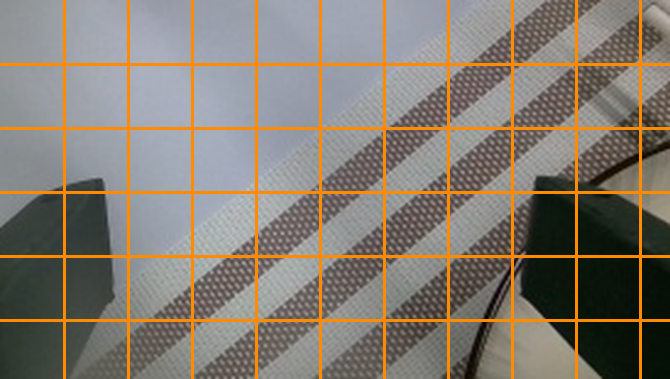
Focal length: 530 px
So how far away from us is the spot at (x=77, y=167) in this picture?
Around 17.7 centimeters
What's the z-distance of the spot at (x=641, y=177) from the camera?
Around 15.0 centimeters
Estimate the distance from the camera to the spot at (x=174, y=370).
Around 16.3 centimeters
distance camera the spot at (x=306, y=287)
Around 16.9 centimeters
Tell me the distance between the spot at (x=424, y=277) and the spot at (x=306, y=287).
Around 3.6 centimeters
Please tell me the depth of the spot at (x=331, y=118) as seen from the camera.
Around 18.1 centimeters
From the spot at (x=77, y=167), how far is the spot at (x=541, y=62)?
Around 16.2 centimeters
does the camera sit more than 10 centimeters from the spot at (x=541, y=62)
Yes
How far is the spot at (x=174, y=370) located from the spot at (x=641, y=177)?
Around 14.4 centimeters
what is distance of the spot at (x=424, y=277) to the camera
Around 17.0 centimeters
